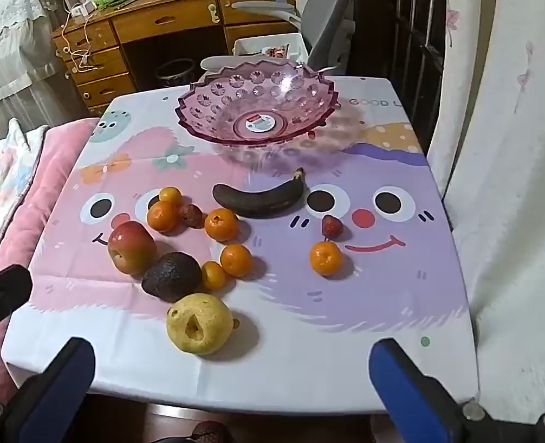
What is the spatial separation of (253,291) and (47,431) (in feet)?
1.116

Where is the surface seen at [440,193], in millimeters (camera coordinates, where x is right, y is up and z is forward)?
(268, 47, 479)

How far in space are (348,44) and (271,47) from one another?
36.4cm

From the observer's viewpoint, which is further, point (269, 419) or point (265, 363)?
point (269, 419)

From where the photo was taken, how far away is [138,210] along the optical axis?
495mm

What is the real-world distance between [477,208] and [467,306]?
12.3 centimetres

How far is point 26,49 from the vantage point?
112.2 cm

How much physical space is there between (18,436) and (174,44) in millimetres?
1998

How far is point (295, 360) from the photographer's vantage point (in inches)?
13.62

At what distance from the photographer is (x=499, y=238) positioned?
0.954ft

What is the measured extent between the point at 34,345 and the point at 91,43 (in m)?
1.436

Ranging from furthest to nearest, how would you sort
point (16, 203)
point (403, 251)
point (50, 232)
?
point (16, 203) > point (50, 232) > point (403, 251)

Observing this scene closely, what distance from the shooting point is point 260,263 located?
424mm

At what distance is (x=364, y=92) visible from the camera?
2.130 ft

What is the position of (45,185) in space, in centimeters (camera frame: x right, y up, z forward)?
(-62.3, 11.1, 76.0)

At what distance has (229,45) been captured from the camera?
51.75 inches

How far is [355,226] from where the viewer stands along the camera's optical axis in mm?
449

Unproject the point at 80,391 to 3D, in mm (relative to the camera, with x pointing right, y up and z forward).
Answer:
(-64, -58, 88)

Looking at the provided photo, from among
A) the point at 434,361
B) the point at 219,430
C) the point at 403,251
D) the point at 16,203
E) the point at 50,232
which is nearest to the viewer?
the point at 434,361

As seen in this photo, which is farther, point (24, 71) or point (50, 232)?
point (24, 71)

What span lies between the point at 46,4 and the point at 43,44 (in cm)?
23.2

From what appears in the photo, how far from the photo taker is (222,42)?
5.252 ft
